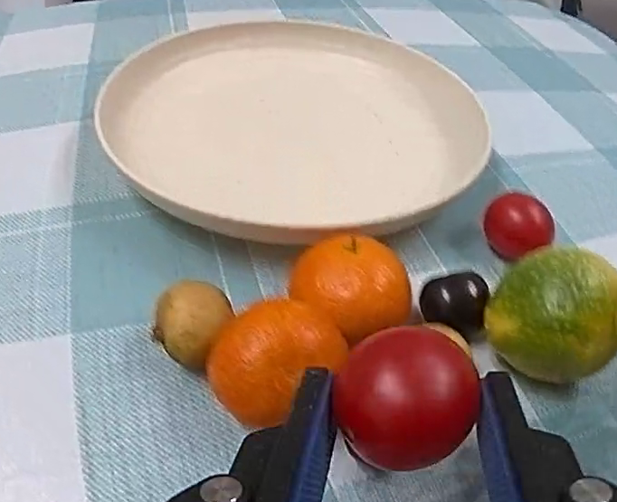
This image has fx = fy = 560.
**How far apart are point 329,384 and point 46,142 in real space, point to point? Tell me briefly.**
Straight line: 9.2 inches.

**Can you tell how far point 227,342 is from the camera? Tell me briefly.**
6.2 inches from the camera.

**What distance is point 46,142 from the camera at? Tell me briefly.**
Maybe 10.8 inches.

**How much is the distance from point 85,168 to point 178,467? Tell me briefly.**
~6.4 inches

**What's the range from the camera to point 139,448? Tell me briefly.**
6.4 inches or so.

